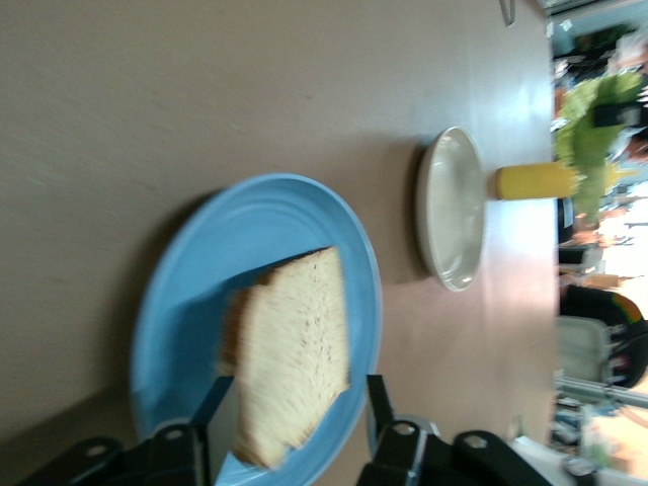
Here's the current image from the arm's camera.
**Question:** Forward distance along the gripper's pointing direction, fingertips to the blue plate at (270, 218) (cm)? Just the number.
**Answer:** 9.9

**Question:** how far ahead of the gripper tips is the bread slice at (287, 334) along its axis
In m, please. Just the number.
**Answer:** 0.040

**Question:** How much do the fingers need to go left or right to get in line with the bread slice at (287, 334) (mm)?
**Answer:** left 11

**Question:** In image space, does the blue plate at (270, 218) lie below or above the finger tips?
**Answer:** above

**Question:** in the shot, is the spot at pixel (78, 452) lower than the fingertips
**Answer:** yes

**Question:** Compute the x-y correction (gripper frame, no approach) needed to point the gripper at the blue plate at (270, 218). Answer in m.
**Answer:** left 0.027; up 0.073

